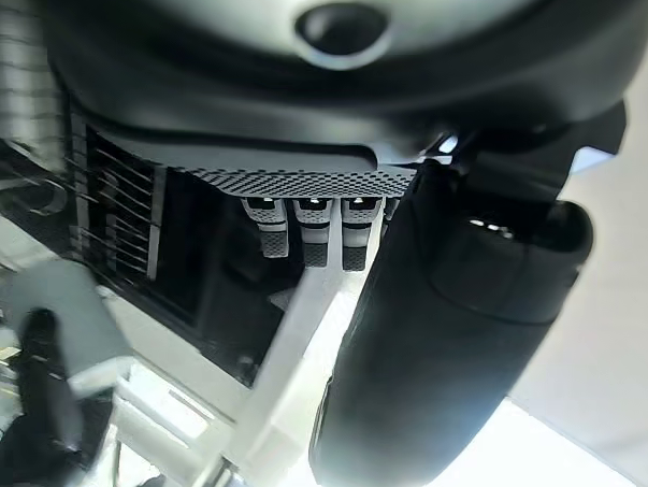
| dist the surface at x=461, y=417 to the surface at x=565, y=272 | 5 cm |
| straight-line distance the surface at x=335, y=394 to the surface at x=600, y=84 | 9 cm |
| nearest to cam (the surface at x=461, y=417|the surface at x=565, y=272) | the surface at x=565, y=272 |
| farthest of the surface at x=169, y=161 and the surface at x=311, y=239 | the surface at x=311, y=239 |
| depth at the surface at x=335, y=394 | 9 cm |
| the surface at x=368, y=205 depth (from camera) | 15 cm |
| the surface at x=600, y=84 range from camera | 5 cm |
